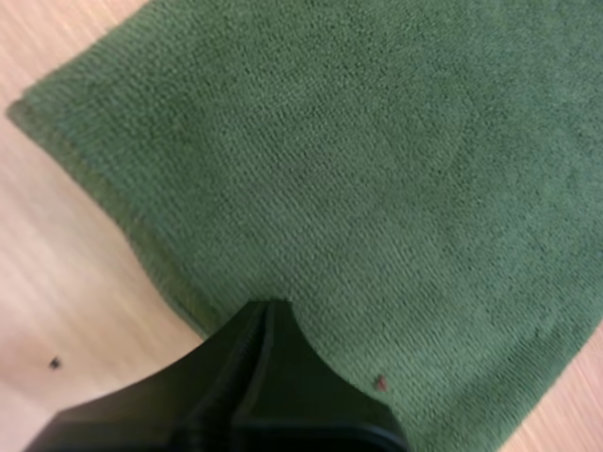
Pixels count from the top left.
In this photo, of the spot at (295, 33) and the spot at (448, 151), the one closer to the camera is the spot at (295, 33).
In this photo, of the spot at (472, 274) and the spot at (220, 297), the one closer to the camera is the spot at (220, 297).
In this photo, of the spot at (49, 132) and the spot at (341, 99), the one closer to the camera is the spot at (49, 132).
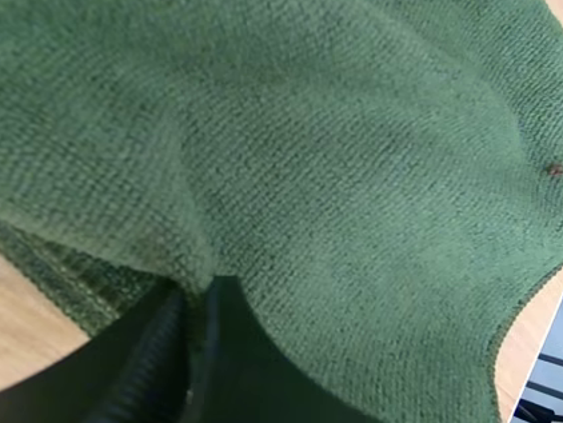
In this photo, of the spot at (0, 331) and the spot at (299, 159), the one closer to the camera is the spot at (0, 331).
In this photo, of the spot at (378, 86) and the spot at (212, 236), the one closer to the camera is the spot at (212, 236).
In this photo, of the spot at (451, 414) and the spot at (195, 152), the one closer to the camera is the spot at (195, 152).
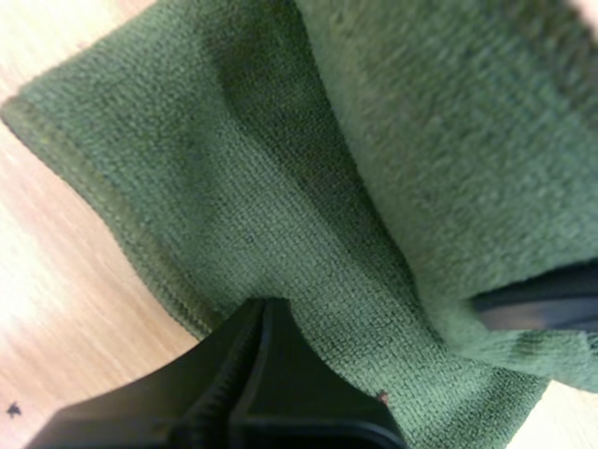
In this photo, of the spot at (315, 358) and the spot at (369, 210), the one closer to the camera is the spot at (315, 358).
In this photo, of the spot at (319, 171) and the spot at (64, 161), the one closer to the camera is the spot at (64, 161).
